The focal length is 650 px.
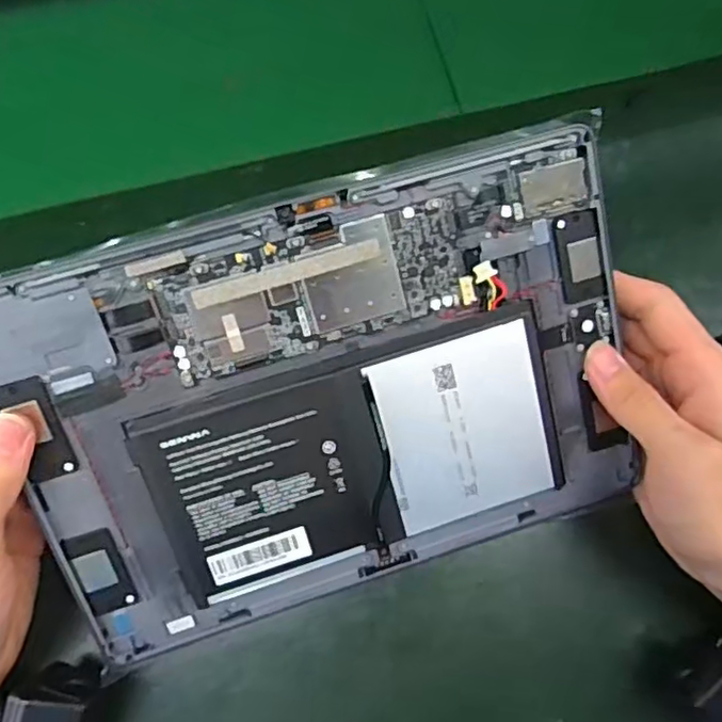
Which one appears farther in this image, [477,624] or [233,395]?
[477,624]

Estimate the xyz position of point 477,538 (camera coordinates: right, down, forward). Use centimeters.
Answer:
(5.5, 8.3, 30.0)

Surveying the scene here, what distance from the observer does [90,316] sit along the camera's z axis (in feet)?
0.818

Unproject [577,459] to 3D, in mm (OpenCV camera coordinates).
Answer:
(102, 46, 300)

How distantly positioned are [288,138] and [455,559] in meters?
0.272

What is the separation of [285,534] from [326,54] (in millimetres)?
293

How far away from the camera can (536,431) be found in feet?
0.955

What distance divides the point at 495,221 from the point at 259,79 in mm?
217

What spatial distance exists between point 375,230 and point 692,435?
149 millimetres

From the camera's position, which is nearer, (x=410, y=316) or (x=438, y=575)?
(x=410, y=316)

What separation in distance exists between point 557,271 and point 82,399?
0.654ft

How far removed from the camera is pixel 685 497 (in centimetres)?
25.6

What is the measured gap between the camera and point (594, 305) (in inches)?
11.11

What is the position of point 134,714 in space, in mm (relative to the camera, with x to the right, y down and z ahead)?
(-105, 164, 299)

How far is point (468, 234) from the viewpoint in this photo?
26.7 cm

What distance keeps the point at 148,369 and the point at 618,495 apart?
22.0 cm

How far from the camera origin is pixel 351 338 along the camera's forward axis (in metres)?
0.269

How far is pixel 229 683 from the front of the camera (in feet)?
0.992

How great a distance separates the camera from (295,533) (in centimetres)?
28.3

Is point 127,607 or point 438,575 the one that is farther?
point 438,575

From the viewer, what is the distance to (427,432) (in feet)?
0.928
